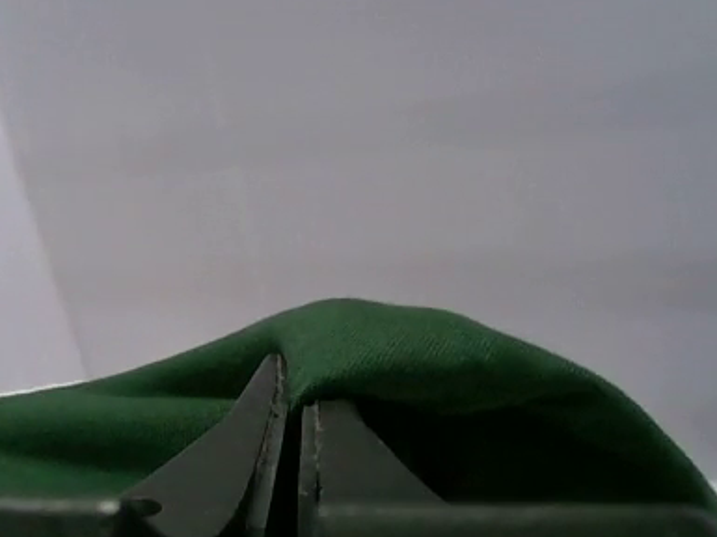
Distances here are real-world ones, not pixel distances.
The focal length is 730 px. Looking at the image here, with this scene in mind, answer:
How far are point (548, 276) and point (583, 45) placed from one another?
0.824ft

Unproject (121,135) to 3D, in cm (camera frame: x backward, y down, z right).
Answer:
(-99.8, -18.3, -32.6)

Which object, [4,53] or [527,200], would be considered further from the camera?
[4,53]

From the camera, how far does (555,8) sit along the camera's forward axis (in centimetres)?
73.7

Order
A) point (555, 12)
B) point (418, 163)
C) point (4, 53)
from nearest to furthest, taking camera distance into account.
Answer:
point (555, 12) < point (418, 163) < point (4, 53)

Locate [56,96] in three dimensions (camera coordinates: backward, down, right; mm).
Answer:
(-1016, -242, -425)

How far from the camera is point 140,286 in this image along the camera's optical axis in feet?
3.566

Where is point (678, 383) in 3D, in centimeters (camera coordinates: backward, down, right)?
(-81.9, 12.8, 35.8)

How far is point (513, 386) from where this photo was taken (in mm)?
124

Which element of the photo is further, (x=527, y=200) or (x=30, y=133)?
(x=30, y=133)

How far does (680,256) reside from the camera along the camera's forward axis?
769 millimetres

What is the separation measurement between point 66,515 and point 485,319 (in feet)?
2.852

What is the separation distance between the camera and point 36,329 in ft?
3.656

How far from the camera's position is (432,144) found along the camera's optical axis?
83.3cm

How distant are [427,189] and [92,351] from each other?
0.656 m

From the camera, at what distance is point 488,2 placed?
75.9 centimetres

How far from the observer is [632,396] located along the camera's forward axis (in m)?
0.846

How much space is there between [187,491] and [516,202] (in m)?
0.771

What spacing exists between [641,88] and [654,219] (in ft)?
0.441

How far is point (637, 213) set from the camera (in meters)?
0.771

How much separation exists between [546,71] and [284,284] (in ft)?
1.416

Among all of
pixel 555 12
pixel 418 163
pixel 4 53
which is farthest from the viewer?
pixel 4 53
